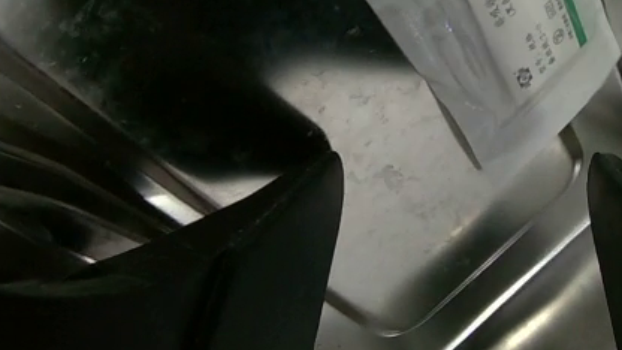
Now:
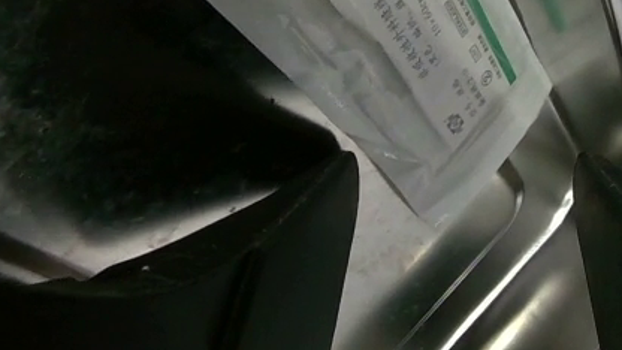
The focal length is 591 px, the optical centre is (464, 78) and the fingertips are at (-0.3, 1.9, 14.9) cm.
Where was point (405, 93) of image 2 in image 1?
[480, 40]
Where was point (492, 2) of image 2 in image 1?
out of view
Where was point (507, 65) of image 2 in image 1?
[579, 26]
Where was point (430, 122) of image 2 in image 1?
[501, 72]
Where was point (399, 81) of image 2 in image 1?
[476, 27]
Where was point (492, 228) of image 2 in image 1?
[548, 193]
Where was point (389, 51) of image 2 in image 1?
out of view
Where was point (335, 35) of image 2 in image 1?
out of view
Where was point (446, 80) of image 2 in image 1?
[520, 32]
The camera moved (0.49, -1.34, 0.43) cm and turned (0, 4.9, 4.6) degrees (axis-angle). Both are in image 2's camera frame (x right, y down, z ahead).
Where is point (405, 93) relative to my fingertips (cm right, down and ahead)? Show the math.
In image 1: (480, 40)
Lens distortion: small
With the camera's turn undone = (480, 40) rotated by (0, -4.9, -4.6) degrees = (426, 41)
Disparity in y = 41 - 93 = -52 px
Pixels from centre = 41 - 78 = -37 px
Depth = (focal length * move down - pixels from centre * move ahead) / disparity = (591 * (-1.34) - (-37) * 0.43) / (-52) = (-791.94 - (-15.91)) / (-52) = -776.03 / (-52) = 14.9 cm
Right of the camera = (x - centre x) * depth / focal length = (405 - 464) * 14.9 / 591 = -1.5 cm
Down from the camera = (y - centre y) * depth / focal length = (93 - 78) * 14.9 / 591 = 0.4 cm
Offset = (right, down, depth) - fingertips = (-1.5, 0.4, 14.9) - (-0.3, 1.9, 14.9) = (-1.2, -1.5, 0.0) cm
Between the fingers? maybe
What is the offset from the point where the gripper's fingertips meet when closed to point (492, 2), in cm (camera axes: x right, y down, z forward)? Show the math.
In image 1: out of view, so can't triangulate
Depth ≈ 15.4 cm
Right of the camera = (x - centre x) * depth / focal length = (492 - 464) * 15.4 / 591 = 0.7 cm
Down from the camera = (y - centre y) * depth / focal length = (2 - 78) * 15.4 / 591 = -2.0 cm
Offset = (right, down, depth) - fingertips = (0.7, -2.0, 15.4) - (-0.3, 1.9, 14.9) = (1.0, -3.9, 0.5) cm
Between the fingers? no
